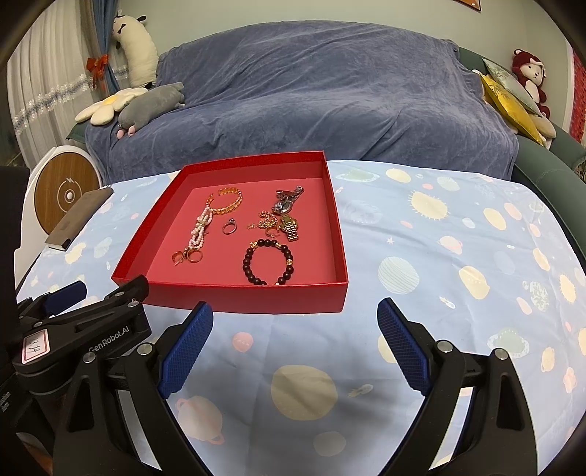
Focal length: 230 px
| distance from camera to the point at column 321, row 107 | 73.3cm |
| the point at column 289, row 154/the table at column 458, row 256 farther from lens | the point at column 289, row 154 |
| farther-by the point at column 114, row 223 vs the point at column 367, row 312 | 14.0cm |
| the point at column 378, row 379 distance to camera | 14.9cm |
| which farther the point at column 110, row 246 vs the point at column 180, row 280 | the point at column 110, row 246 |
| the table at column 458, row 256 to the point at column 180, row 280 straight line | 33.7cm |
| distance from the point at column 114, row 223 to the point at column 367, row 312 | 44.7cm |
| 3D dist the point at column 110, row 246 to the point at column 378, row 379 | 41.6cm |
